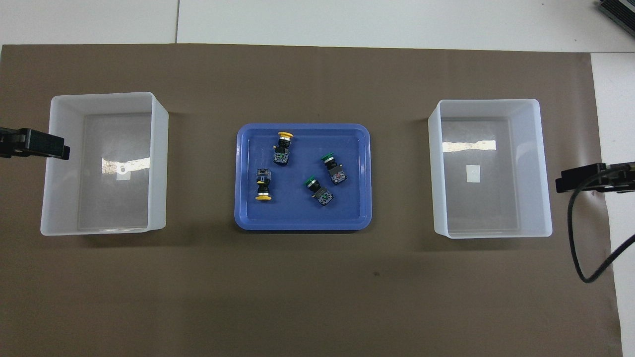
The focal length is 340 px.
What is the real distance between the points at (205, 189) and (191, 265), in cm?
19.2
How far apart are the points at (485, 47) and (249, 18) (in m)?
0.655
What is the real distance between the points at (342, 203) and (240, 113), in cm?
35.5
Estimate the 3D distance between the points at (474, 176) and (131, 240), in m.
0.887
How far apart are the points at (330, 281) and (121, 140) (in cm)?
65.1
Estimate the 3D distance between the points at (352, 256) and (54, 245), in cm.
74.5
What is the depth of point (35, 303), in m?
0.822
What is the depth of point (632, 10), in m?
0.904
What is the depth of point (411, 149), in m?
0.893
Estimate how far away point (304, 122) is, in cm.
89.7
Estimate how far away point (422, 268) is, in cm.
85.2
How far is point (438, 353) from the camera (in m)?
0.825
